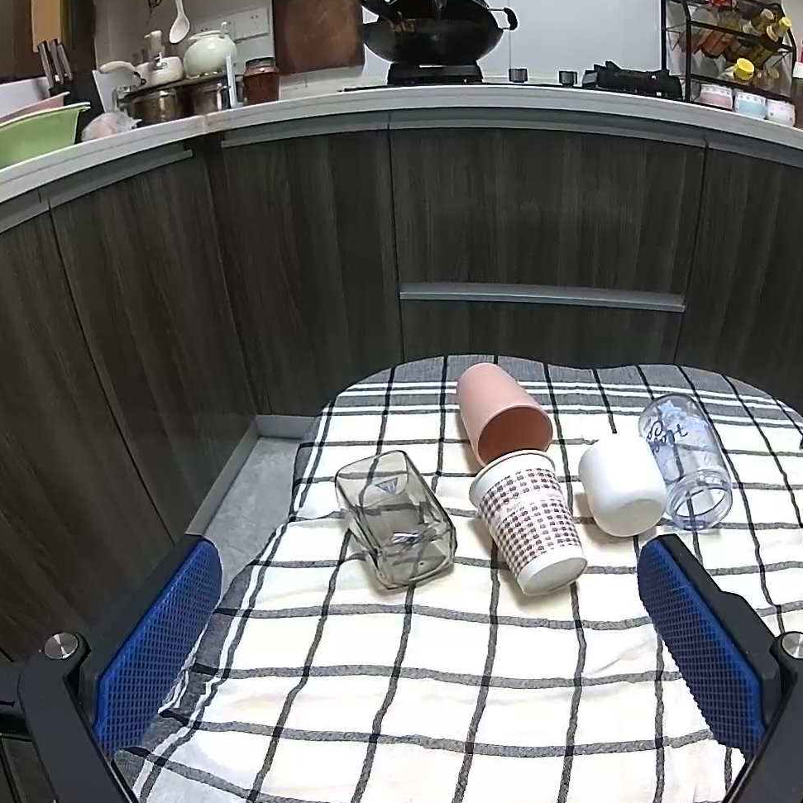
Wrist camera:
<question>What's the camera's distance to the plain white cup located at (621, 474)? Report lengths in m.</question>
<answer>0.375</answer>
<question>0.03 m of clearance, enough for the patterned paper cup located at (519, 499)? (yes/no)</question>
<answer>No</answer>
<question>As seen in the photo, which lies farther from the camera: the checked cloth located at (456, 738) or the pink cup located at (501, 418)?</question>
<answer>pink cup</answer>
